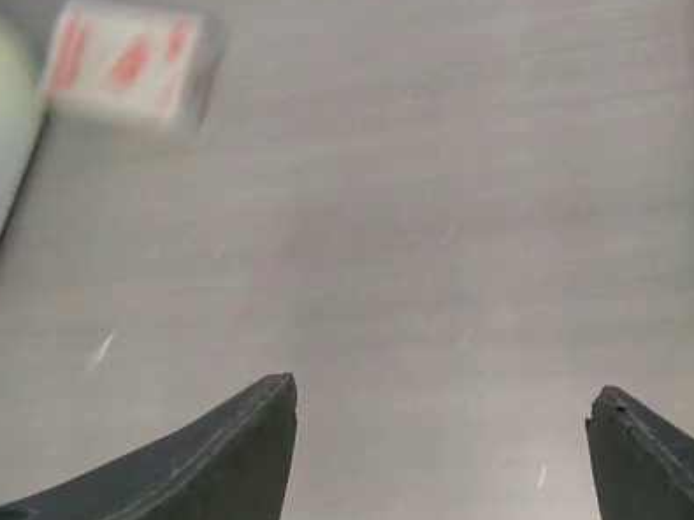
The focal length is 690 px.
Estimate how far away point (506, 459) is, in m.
0.397
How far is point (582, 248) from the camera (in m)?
0.395
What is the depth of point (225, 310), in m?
0.446
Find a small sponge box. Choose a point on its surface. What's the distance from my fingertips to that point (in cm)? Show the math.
Where the fingertips would meet: pixel (439, 397), depth ≈ 14.9 cm
Small sponge box: pixel (127, 64), depth ≈ 44.5 cm
Forward = object depth − fingertip depth = 44.5 − 14.9 = 29.6 cm
Right of the fingertips ≈ -20.9 cm
Down from the fingertips ≈ -18.1 cm
Distance = √(forward² + right² + down²) = √(29.6² + (-20.9)² + (-18.1)²) = 40.5 cm
